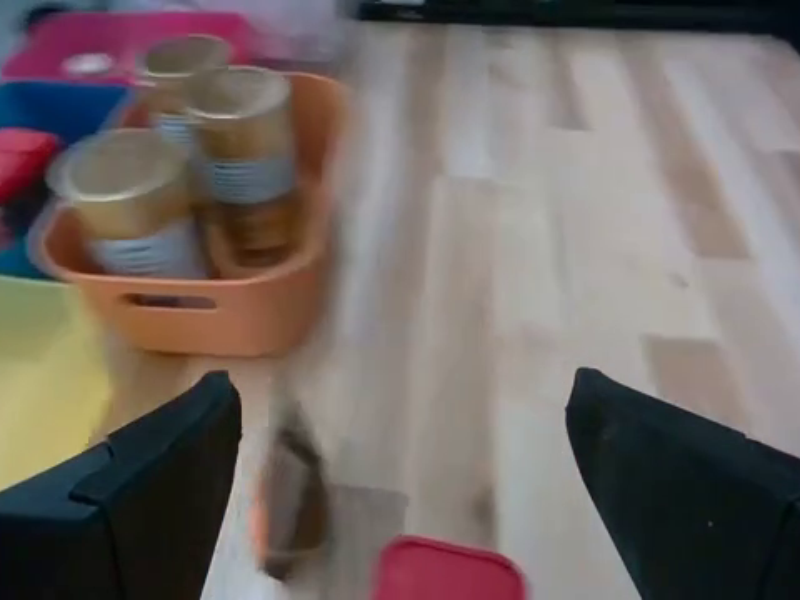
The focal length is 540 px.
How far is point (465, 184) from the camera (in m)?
0.43
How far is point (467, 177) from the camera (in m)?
0.43
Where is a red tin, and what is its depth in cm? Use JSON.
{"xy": [449, 572], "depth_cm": 16.8}
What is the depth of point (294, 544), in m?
0.21
